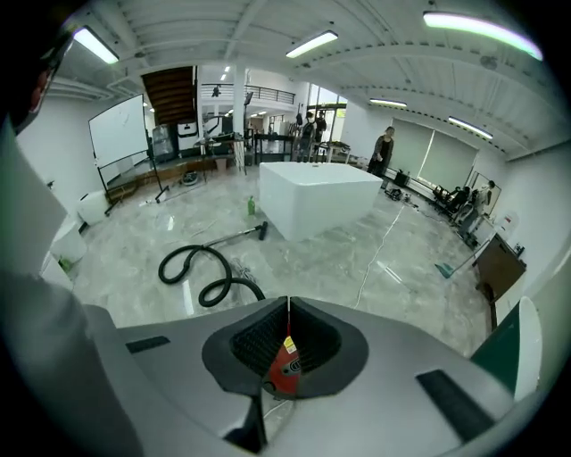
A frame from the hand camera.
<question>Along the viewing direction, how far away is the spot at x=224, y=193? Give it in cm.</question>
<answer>203.6cm.</answer>
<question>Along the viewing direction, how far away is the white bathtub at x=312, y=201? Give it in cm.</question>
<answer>108.1cm.</answer>
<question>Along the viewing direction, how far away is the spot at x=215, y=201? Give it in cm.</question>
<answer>181.7cm.</answer>
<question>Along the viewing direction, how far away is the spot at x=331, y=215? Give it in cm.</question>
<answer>135.2cm.</answer>
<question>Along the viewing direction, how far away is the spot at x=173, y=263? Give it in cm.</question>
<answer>94.1cm.</answer>
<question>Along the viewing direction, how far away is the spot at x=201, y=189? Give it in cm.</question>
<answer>210.9cm.</answer>
